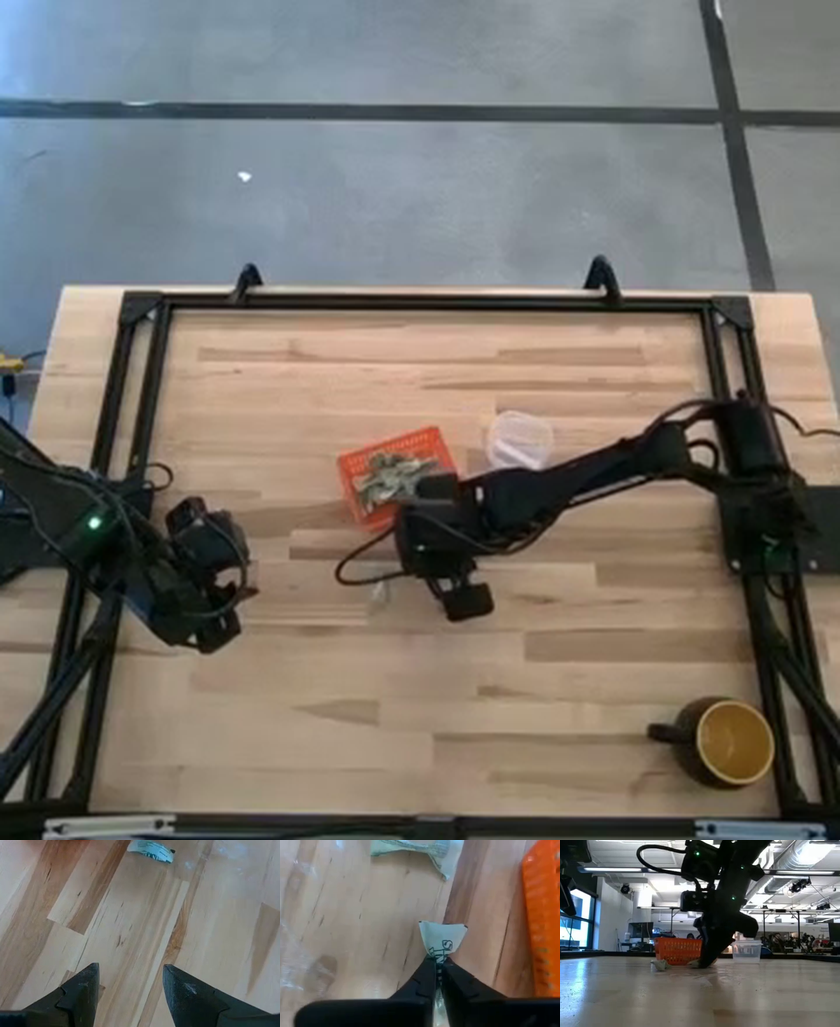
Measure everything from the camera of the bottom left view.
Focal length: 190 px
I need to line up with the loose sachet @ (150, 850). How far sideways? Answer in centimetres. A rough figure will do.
right: 3
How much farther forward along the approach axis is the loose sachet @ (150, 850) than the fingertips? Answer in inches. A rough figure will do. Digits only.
6
